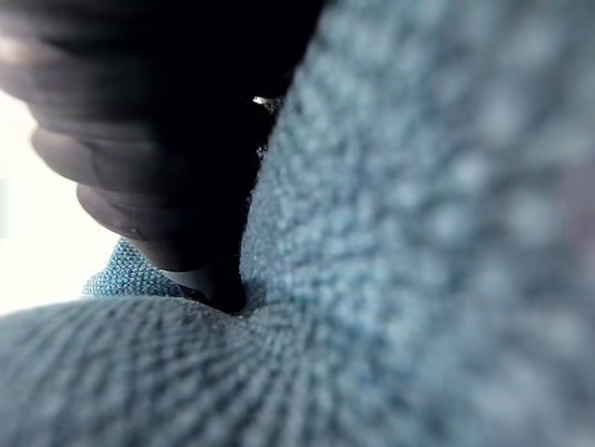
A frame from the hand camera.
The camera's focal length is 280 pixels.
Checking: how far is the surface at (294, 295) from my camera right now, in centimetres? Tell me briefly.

Depth: 3.7 cm.

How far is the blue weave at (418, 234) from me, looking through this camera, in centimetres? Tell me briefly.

Roughly 2.4 cm from the viewpoint.

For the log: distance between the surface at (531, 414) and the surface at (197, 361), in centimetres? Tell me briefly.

3.3 cm or so.

